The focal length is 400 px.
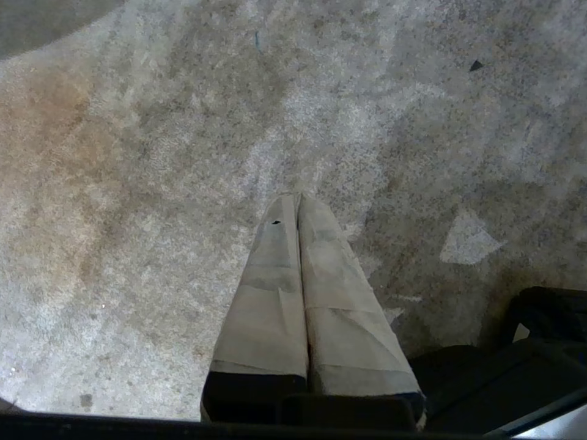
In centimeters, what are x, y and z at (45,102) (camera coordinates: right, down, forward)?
(-30.1, -14.3, 45.4)

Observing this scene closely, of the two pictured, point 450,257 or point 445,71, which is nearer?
point 445,71

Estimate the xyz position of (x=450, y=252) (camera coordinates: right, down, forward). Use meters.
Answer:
(0.197, 0.041, 0.519)

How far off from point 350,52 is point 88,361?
531 millimetres

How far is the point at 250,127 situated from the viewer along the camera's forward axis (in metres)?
0.47

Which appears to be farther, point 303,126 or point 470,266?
point 470,266

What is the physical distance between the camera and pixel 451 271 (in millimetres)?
524

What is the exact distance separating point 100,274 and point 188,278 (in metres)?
0.12

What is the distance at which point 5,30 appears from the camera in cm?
43.6

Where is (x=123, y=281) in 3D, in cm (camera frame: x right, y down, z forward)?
(-22.6, 8.2, 50.5)

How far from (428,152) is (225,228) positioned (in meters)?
0.26

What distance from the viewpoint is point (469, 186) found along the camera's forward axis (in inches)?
19.72

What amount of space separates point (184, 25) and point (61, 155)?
0.716 ft

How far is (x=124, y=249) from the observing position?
496 mm

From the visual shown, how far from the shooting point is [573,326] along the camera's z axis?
1.394ft

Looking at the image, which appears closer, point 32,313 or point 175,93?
point 175,93

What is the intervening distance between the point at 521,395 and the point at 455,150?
28.4 centimetres

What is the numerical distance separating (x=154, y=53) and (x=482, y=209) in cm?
43.7

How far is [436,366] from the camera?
50.2cm

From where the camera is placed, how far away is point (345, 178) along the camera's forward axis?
0.49 m

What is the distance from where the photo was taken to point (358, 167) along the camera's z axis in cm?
48.8
